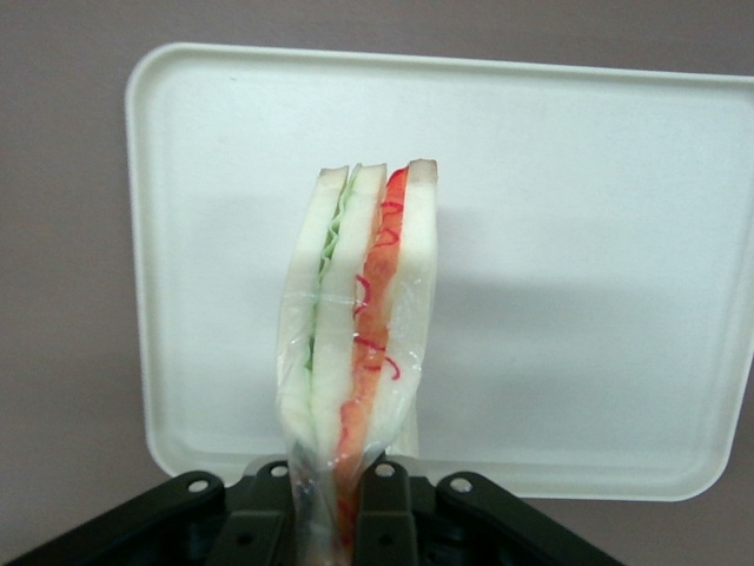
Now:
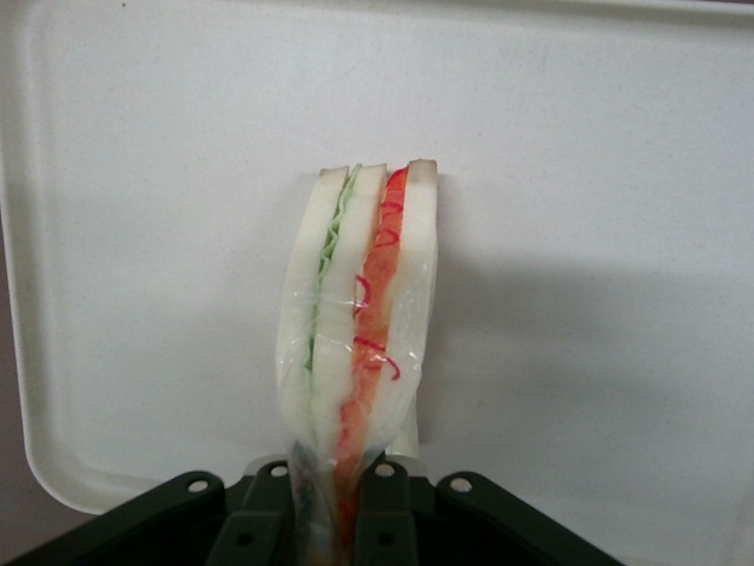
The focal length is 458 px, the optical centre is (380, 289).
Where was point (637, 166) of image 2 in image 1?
[612, 178]
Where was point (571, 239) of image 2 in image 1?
[571, 232]
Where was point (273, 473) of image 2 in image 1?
on the gripper
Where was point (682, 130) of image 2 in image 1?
[639, 152]
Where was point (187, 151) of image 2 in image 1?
[284, 185]
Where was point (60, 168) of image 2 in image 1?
[179, 204]
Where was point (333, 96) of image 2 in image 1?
[396, 139]
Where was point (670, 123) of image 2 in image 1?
[631, 148]
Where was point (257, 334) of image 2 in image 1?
hidden
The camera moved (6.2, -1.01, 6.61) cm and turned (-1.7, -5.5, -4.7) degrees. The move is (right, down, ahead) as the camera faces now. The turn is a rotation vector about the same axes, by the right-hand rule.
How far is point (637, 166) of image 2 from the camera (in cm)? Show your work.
In image 1: (612, 178)
Lens distortion: small
Corrected for the turn = (612, 178) rotated by (1.7, 5.5, 4.7) degrees = (682, 179)
Disparity in x = 682 − 637 = 45 px
Pixels from centre = 682 − 380 = 302 px
Depth = (focal length × move right − pixels from centre × move ahead) ÷ disparity = (458 × 6.2 − 302 × 6.61) ÷ 45 = (2839.6 − 1996.22) ÷ 45 = 843.38 ÷ 45 = 18.7 cm
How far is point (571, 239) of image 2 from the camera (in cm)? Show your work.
In image 1: (571, 232)
Lens distortion: small
Corrected for the turn = (571, 232) rotated by (1.7, 5.5, 4.7) degrees = (631, 234)
Disparity in x = 631 − 571 = 60 px
Pixels from centre = 631 − 380 = 251 px
Depth = (focal length × move right − pixels from centre × move ahead) ÷ disparity = (458 × 6.2 − 251 × 6.61) ÷ 60 = (2839.6 − 1659.11) ÷ 60 = 1180.49 ÷ 60 = 19.7 cm
